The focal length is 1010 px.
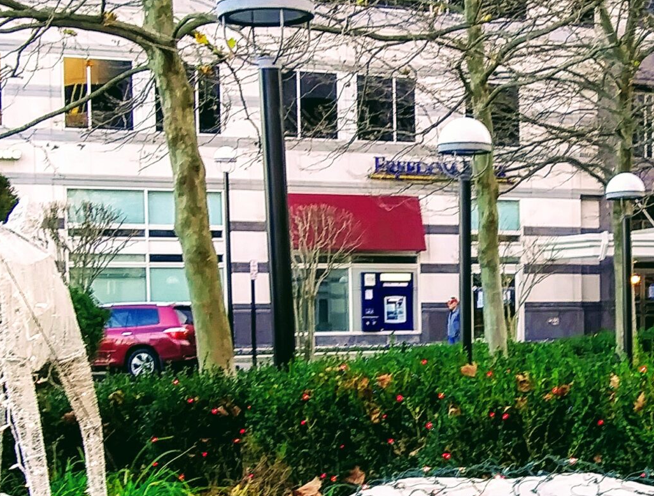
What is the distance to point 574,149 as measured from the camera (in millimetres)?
23529

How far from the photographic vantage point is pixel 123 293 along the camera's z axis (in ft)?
87.9

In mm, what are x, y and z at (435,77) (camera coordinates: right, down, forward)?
(2290, -3471, 21297)

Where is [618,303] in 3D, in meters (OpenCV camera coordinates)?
(3.70, 0.68, 12.55)

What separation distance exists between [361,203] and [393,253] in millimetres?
1714

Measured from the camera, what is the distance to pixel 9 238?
4.38 meters

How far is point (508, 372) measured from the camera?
19.4 ft

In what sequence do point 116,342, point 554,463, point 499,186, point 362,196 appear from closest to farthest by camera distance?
point 554,463, point 499,186, point 116,342, point 362,196

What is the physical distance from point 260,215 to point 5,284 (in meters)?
22.1

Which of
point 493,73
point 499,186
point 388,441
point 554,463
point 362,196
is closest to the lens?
point 554,463

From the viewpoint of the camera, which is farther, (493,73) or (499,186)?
(499,186)

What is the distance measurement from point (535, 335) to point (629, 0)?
15.5 metres

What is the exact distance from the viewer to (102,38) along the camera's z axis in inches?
942

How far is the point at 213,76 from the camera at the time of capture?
1012 cm

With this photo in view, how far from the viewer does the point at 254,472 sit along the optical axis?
19.6 feet

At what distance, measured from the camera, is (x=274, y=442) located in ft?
20.2

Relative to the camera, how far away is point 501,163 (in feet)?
56.1

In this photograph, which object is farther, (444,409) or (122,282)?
(122,282)

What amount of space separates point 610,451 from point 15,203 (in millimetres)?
4654

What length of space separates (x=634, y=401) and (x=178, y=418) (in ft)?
9.82

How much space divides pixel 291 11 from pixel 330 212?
1714 centimetres

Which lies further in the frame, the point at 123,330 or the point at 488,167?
the point at 123,330

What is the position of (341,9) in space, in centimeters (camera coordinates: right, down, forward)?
(20, -251, 1130)
